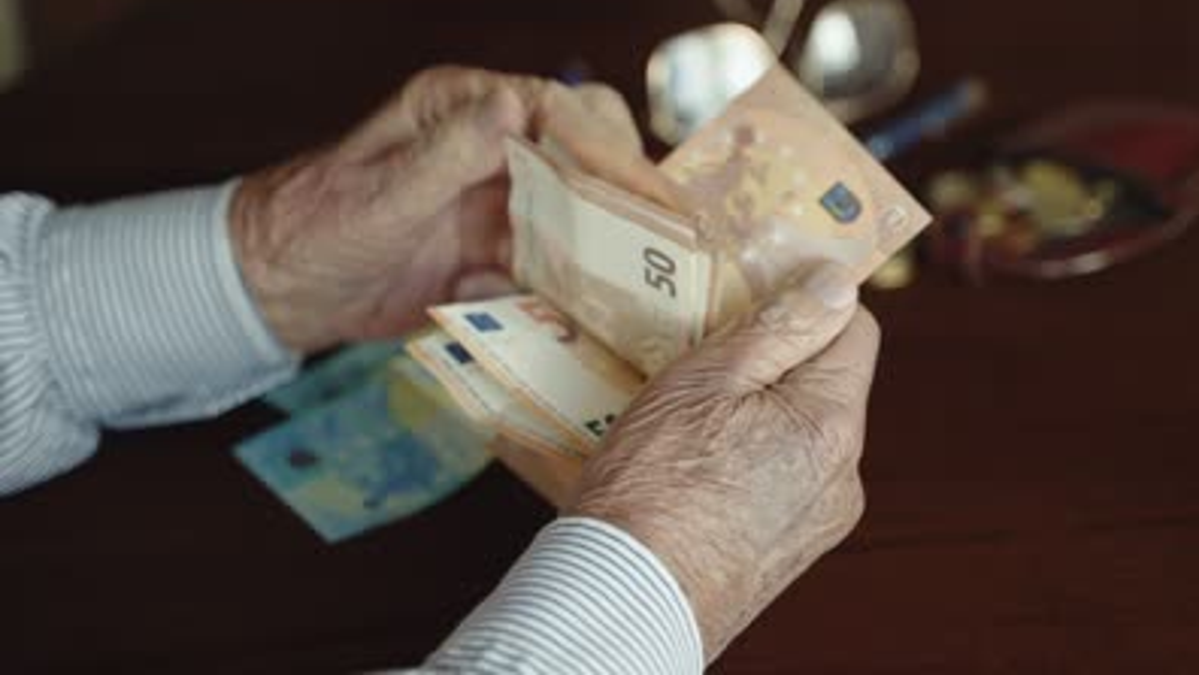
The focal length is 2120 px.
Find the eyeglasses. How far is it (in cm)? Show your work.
Location: (825, 59)
Edge pixels: (646, 71), (912, 37)
Size in the image = √((912 - 646)² + (71 - 37)²) = 268 px
Actual size ≈ 13.0 cm
Depth = focal length × actual size / size in the image = 2120 × 13.0 / 268 = 102.8 cm
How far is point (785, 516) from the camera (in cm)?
72.9
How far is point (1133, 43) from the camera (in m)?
1.045
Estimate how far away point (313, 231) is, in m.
0.845
